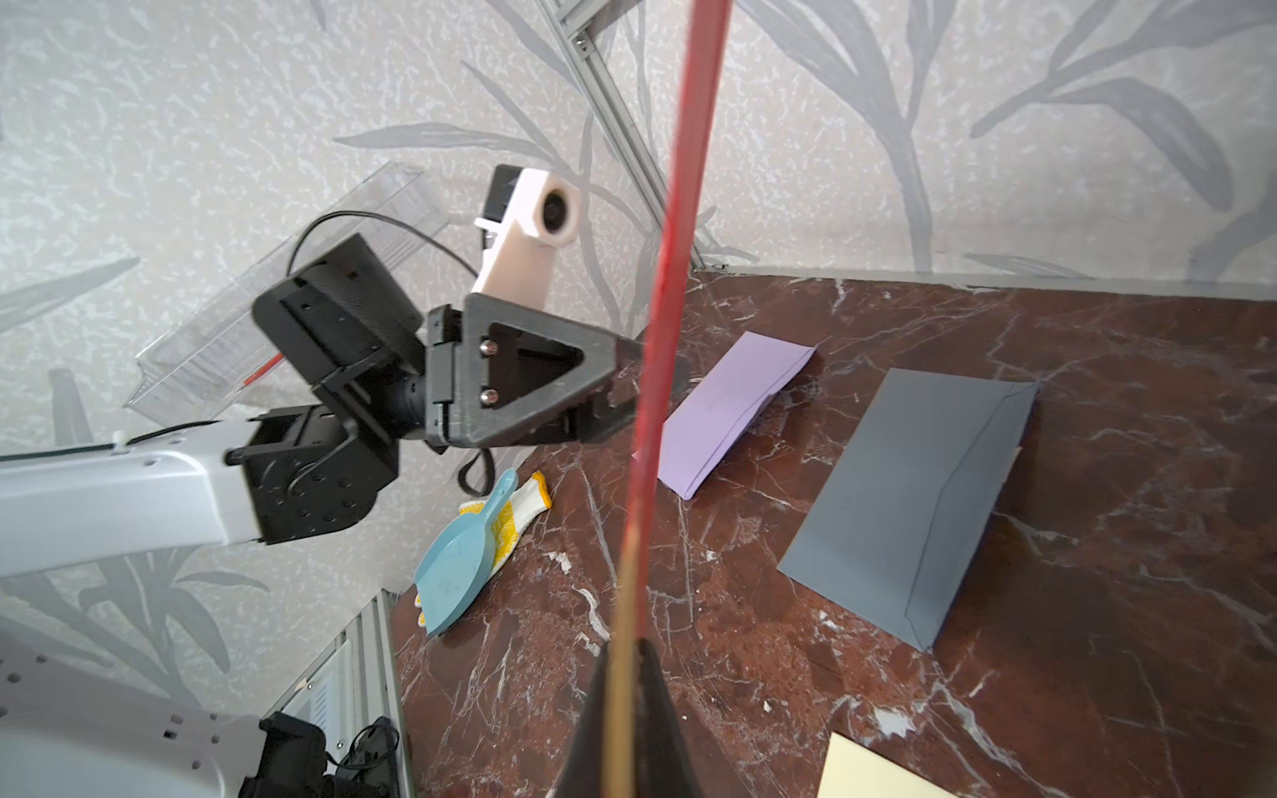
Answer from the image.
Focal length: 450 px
Query: longest dimension the dark grey paper envelope
Result: 218 mm
